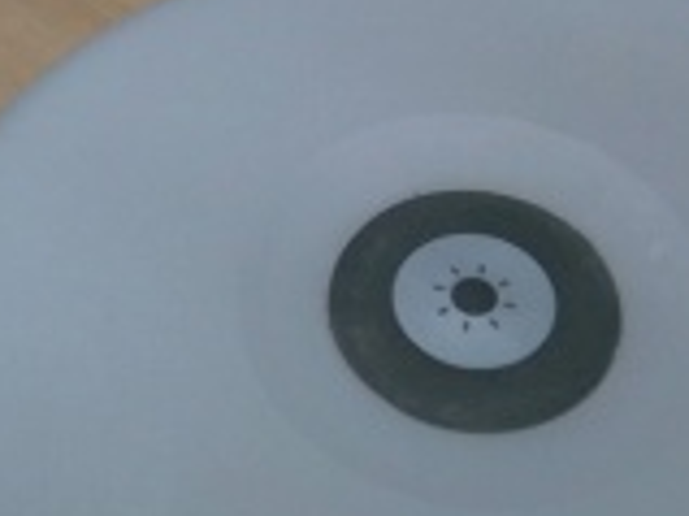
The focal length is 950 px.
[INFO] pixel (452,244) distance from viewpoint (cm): 7
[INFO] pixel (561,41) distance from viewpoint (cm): 8
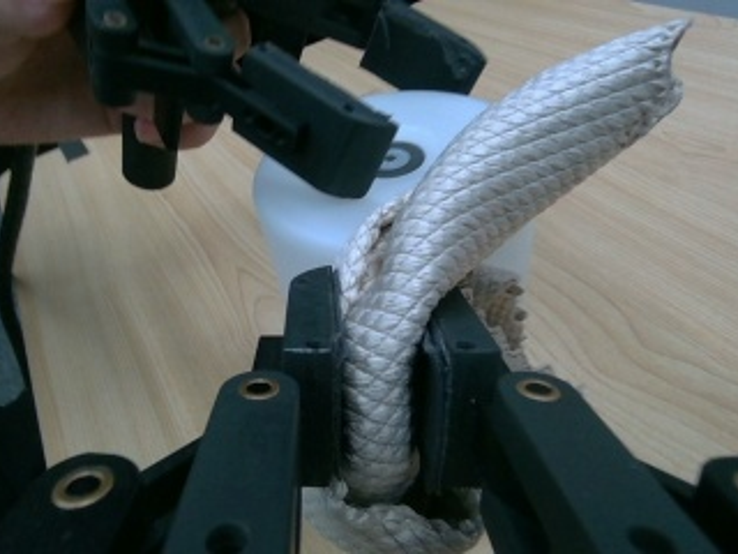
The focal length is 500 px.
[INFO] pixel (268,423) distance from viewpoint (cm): 6
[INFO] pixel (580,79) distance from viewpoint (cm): 8
